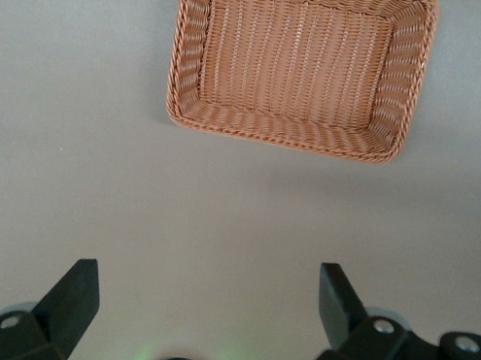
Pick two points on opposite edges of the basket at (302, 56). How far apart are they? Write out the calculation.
Real size ≈ 34.1 cm
Edges: (176, 31), (420, 80)
Size in pixels = √((420 - 176)² + (80 - 31)²) = 249 px
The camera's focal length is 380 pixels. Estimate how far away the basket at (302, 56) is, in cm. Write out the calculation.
Distance from the camera = focal length × real size / size in pixels = 380 × 34.1 / 249 = 52.0 cm
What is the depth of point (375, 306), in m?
0.659
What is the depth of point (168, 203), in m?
0.628
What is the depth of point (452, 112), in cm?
58.8
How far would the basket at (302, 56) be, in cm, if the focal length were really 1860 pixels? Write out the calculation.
Distance from the camera = focal length × real size / size in pixels = 1860 × 34.1 / 249 = 254.7 cm
